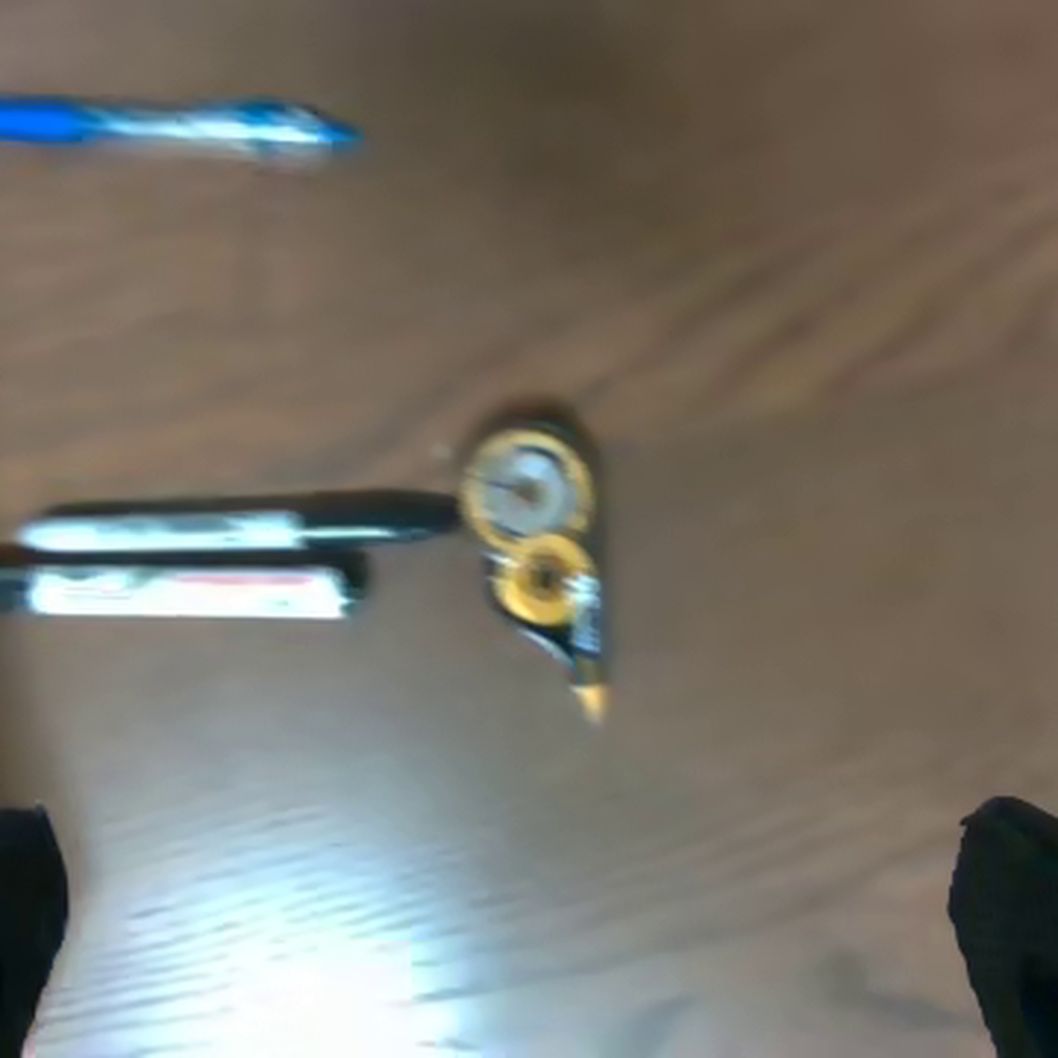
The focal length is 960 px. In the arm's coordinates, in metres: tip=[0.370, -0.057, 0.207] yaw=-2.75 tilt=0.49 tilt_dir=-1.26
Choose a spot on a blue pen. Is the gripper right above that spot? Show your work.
Blue pen: pixel (265, 130)
Spot straight below the gripper: (468, 671)
Offset right in the picture: about -0.068 m
Offset up in the picture: about 0.175 m
Picture right, in the arm's axes = (cos(yaw), sin(yaw)) = (cos(-2.75), sin(-2.75)) = (-0.924, -0.382)
Picture up, in the arm's axes = (-sin(yaw), cos(yaw)) = (0.382, -0.924)
Move = offset right * picture right + offset up * picture up = -0.068 * (-0.924, -0.382) + 0.175 * (0.382, -0.924) = (0.130, -0.136) m
Target = tip + move = (0.370, -0.057) + (0.130, -0.136) = (0.500, -0.193) m
Length of the move = sqrt(0.130^2 + (-0.136)^2) = 0.188 m
Lined up (within 0.02 m)? 0.188 >= 0.02, so no
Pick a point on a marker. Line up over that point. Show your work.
Marker: pixel (377, 515)
Spot straight below the gripper: (468, 671)
Offset right in the picture: about -0.030 m
Offset up in the picture: about 0.050 m
Picture right, in the arm's axes = (cos(yaw), sin(yaw)) = (cos(-2.75), sin(-2.75)) = (-0.924, -0.382)
Picture up, in the arm's axes = (-sin(yaw), cos(yaw)) = (0.382, -0.924)
Move = offset right * picture right + offset up * picture up = -0.030 * (-0.924, -0.382) + 0.050 * (0.382, -0.924) = (0.047, -0.035) m
Target = tip + move = (0.370, -0.057) + (0.047, -0.035) = (0.417, -0.092) m
Length of the move = sqrt(0.047^2 + (-0.035)^2) = 0.059 m
Lined up already (within 0.02 m)? 0.059 >= 0.02, so no
